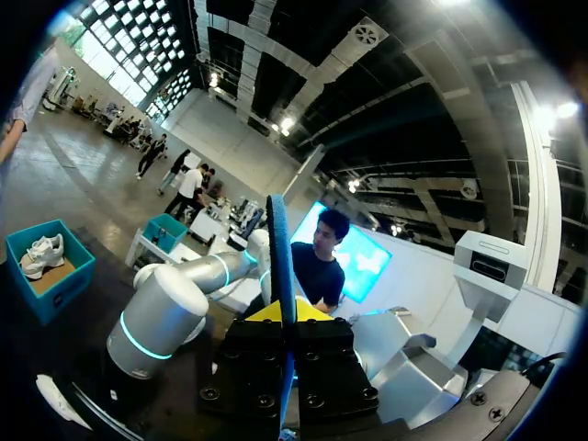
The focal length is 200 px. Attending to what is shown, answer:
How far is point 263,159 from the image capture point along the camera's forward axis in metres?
7.534

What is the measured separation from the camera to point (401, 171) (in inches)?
189.12

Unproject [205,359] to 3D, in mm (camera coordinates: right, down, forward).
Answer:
(-376, 582, 631)

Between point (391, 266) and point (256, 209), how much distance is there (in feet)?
11.956

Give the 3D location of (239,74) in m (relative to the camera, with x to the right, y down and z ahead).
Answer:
(-1.784, -5.056, 4.920)

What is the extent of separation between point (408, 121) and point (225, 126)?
6841mm

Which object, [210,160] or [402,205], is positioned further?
[210,160]

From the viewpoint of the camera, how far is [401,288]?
2522 millimetres

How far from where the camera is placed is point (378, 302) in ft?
8.937

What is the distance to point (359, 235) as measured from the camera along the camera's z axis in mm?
1925

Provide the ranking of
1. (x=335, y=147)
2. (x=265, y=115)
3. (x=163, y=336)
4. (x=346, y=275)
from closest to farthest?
1. (x=163, y=336)
2. (x=346, y=275)
3. (x=335, y=147)
4. (x=265, y=115)

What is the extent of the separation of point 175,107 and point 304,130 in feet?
19.722

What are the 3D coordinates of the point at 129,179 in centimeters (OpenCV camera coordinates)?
(-431.7, -120.6, 368.6)

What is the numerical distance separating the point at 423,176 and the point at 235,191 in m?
6.329

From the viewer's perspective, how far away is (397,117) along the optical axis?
3.395 meters

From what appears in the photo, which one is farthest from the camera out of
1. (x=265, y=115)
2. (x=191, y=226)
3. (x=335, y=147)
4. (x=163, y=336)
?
(x=265, y=115)

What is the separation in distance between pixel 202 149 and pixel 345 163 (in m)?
5.671

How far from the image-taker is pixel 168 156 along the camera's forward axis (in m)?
6.487

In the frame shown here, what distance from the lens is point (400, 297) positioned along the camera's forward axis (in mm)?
2442

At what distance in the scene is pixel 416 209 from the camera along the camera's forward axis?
5.640m

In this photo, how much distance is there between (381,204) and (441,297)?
5.446 m

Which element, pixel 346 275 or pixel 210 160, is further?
pixel 210 160

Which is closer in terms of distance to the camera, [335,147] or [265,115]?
[335,147]
